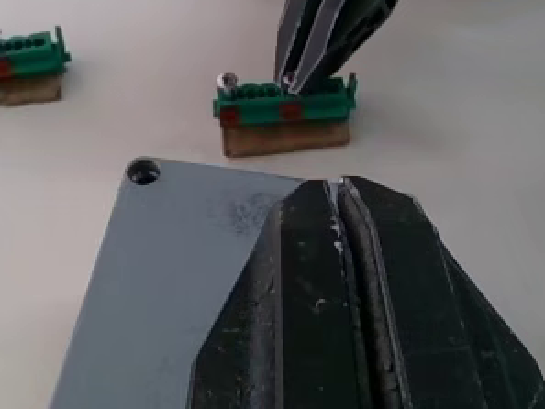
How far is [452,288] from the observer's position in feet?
0.231

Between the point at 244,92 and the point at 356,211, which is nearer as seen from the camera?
the point at 356,211

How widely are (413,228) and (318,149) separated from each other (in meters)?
0.172

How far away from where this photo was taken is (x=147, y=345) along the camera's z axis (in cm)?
15.4

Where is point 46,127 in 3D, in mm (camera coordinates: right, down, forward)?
(-79, -27, 249)

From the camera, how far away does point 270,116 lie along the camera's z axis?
0.243 metres

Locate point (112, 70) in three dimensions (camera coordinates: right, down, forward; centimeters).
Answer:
(-5.9, -5.0, 26.3)

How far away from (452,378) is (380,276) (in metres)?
0.013

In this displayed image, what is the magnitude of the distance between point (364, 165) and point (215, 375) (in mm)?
181

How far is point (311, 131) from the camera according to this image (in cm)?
24.8

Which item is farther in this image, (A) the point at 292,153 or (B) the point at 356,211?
(A) the point at 292,153

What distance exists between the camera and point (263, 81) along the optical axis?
25.9cm

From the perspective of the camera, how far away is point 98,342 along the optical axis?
155 millimetres

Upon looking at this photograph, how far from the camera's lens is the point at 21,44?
252 mm

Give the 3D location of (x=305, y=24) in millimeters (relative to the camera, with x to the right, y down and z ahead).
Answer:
(11, -60, 237)

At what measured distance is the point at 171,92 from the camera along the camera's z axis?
0.839 ft

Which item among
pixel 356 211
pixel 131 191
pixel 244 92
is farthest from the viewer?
pixel 244 92

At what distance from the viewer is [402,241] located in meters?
0.075

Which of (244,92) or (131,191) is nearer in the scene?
(131,191)

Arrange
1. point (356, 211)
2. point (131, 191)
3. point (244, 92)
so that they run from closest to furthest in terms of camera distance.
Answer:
point (356, 211) → point (131, 191) → point (244, 92)

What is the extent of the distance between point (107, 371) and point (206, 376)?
0.303 feet

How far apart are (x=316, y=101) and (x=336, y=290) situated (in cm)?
17.8
